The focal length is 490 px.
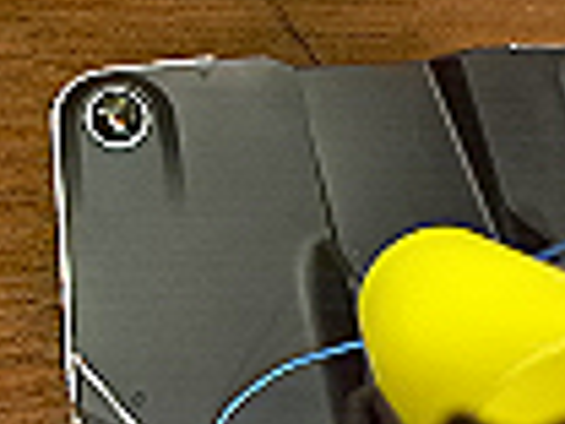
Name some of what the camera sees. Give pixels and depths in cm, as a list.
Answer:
- yellow bowl [535,334]: 12.9 cm

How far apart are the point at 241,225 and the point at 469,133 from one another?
0.276 m

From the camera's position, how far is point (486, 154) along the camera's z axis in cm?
51.5

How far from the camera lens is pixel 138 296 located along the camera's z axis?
0.404 m

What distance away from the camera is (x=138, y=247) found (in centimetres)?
41.3

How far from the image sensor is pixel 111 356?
15.35 inches

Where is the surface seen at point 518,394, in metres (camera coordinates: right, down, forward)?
(0.075, 0.058, 0.157)

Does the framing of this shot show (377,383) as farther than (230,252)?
No

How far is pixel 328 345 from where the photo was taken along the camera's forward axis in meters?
0.413

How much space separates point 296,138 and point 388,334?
1.042 ft

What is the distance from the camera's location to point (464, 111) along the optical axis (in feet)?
1.742

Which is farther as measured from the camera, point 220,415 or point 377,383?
point 220,415

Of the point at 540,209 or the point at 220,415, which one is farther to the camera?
the point at 540,209

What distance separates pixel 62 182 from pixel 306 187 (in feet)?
0.682

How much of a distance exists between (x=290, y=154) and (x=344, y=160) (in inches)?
2.86

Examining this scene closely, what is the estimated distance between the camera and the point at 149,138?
0.434 metres

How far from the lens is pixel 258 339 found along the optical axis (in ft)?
1.337

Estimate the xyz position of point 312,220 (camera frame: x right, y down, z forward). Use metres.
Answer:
(0.027, 0.007, 0.441)
